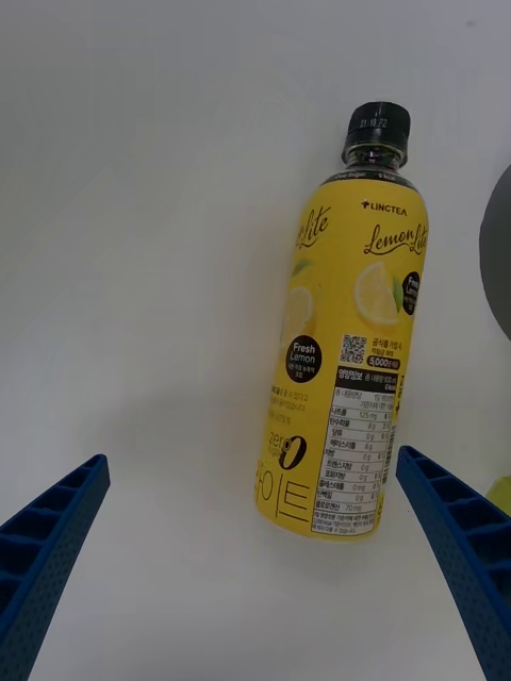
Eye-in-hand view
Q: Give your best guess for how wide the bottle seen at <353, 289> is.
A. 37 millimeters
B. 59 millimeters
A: B.
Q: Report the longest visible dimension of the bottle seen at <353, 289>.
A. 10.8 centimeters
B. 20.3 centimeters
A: B.
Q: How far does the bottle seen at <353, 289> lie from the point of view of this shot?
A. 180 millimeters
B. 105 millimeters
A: A.
